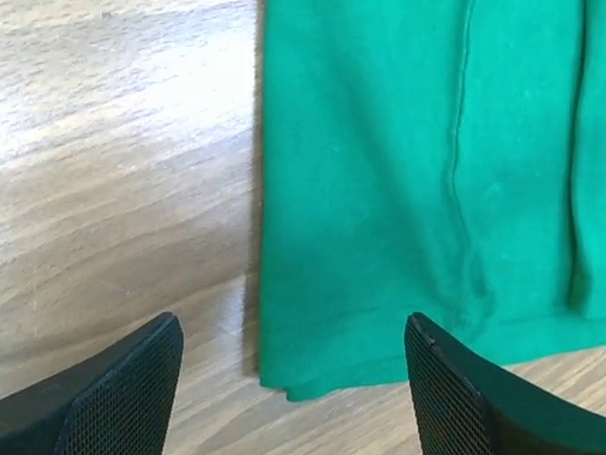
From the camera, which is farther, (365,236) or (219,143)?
(365,236)

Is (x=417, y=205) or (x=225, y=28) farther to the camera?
(x=417, y=205)

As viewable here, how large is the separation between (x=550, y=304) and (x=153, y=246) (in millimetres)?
185

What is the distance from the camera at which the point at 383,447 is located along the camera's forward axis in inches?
8.95

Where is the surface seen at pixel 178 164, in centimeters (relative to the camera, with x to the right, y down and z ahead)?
(-4.1, -2.1, 18.6)

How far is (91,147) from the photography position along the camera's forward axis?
17.4 cm

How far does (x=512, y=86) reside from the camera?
0.787 feet

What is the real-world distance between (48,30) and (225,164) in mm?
66

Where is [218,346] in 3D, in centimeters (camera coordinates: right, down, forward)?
(-3.0, 4.2, 19.5)

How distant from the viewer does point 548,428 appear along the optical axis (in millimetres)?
71

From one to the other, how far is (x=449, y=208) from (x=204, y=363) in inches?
4.53

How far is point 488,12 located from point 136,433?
0.21 metres

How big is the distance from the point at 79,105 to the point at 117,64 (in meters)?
0.02

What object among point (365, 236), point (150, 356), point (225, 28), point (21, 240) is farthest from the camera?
point (365, 236)

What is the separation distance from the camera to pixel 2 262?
166 millimetres

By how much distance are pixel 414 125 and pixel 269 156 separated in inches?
2.47

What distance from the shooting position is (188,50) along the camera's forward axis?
0.18 m

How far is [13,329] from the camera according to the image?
6.62 inches

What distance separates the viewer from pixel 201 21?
18.6 cm

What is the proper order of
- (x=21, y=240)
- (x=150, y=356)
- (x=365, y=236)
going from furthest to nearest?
(x=365, y=236) > (x=21, y=240) > (x=150, y=356)

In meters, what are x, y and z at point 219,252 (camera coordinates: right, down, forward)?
(-0.029, 0.009, 0.193)

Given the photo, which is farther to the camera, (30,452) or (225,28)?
(225,28)

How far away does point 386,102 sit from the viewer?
21.4 cm
